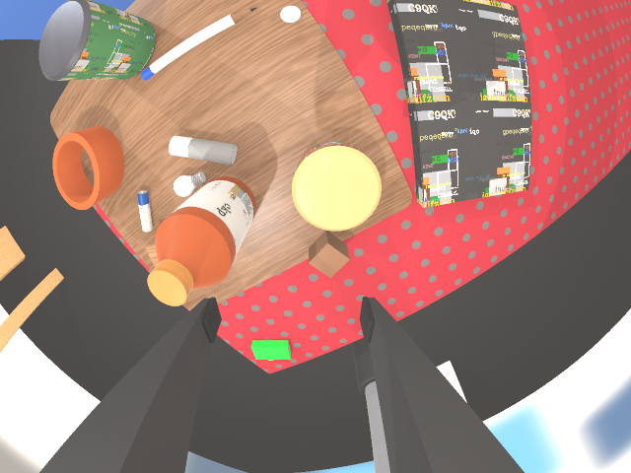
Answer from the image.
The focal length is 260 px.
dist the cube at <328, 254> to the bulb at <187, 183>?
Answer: Approximately 166 mm
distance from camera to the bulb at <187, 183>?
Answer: Approximately 246 mm
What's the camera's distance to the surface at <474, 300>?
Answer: Approximately 1360 mm
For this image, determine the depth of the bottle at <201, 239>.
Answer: Approximately 170 mm
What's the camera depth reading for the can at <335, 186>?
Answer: Approximately 235 mm
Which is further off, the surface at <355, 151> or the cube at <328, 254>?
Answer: The cube at <328, 254>
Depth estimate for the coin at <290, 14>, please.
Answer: Approximately 184 mm
